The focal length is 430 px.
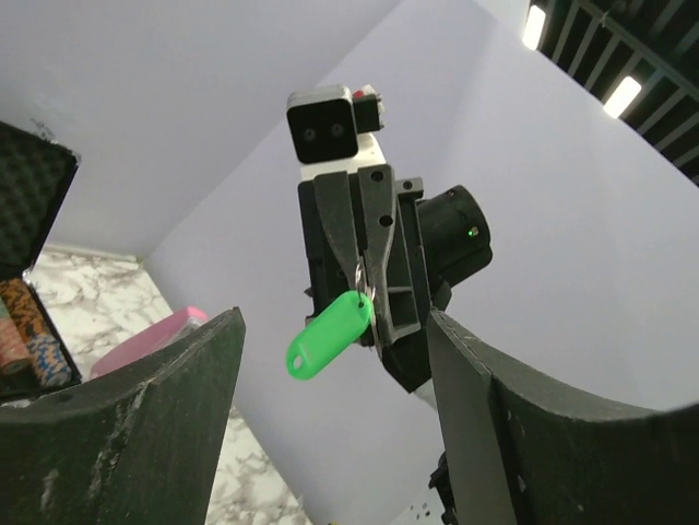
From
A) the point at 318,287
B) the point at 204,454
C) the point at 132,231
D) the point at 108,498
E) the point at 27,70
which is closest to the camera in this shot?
the point at 108,498

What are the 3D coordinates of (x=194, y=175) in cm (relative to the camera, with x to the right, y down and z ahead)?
(-34.8, -20.3, 94.1)

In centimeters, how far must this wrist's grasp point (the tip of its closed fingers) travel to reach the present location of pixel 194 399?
5.8

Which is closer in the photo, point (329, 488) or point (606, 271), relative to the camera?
point (606, 271)

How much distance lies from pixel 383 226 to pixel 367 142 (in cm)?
7.7

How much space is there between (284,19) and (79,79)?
1.182 ft

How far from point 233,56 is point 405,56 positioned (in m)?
0.36

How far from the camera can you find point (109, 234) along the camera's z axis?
90.4 centimetres

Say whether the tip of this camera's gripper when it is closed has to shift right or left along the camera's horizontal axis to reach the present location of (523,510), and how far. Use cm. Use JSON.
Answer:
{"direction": "right", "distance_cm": 3.5}

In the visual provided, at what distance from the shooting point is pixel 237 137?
0.94m

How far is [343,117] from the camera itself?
26.5 cm

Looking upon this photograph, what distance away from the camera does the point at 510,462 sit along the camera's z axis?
2.81 inches

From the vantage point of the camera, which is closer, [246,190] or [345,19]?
[345,19]

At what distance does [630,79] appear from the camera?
252.1 centimetres

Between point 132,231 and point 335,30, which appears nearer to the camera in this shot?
point 335,30

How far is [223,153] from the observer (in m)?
0.95

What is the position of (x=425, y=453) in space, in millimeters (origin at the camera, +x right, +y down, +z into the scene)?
(144, 366, 840)

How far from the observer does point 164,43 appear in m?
0.66

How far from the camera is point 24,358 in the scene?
54.7 centimetres

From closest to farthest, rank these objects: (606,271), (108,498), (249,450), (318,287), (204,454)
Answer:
(108,498), (204,454), (318,287), (606,271), (249,450)

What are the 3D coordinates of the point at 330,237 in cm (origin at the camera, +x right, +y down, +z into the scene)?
(-1.2, -1.6, 23.2)

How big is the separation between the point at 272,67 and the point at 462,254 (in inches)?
26.56

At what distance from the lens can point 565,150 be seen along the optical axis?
31.39 inches

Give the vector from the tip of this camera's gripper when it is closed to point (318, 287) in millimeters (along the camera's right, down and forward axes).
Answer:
(-15, -6, 123)

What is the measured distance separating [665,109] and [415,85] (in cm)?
240.4

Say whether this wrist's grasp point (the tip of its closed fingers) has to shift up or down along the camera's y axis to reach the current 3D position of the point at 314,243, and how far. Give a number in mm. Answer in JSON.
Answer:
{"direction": "up", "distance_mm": 34}

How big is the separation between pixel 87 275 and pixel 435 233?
0.77m
